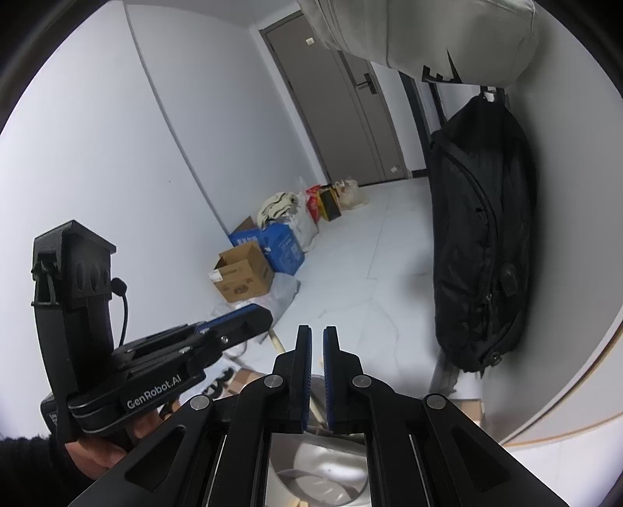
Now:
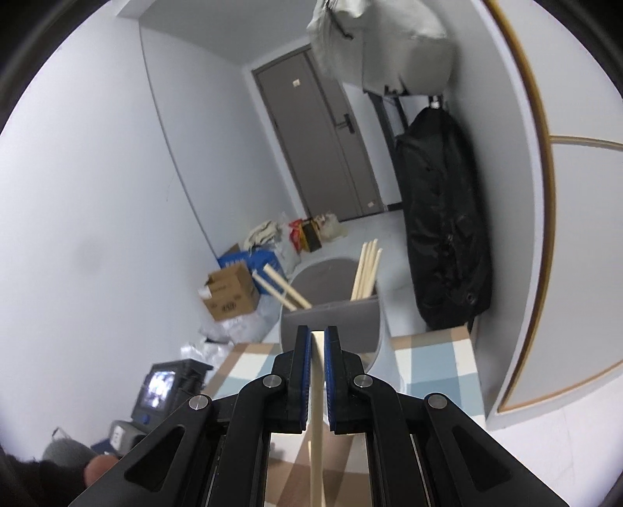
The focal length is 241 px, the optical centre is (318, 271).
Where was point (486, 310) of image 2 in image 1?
[512, 350]
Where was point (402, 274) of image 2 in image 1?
[424, 260]
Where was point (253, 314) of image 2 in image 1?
[266, 297]
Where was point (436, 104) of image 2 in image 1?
[492, 96]
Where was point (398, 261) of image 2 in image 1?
[421, 242]
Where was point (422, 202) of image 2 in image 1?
[461, 250]
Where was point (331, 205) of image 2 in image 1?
[352, 171]
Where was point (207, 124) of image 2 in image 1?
[212, 92]
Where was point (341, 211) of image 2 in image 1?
[362, 177]
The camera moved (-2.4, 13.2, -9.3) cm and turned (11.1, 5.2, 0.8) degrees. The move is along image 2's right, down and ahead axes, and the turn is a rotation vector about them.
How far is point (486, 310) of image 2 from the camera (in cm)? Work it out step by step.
In image 1: (512, 350)
Lens distortion: too large to triangulate
Depth ~ 44.1 cm
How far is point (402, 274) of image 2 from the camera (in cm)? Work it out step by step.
In image 1: (424, 260)
Lens distortion: too large to triangulate
Depth ~ 124.7 cm
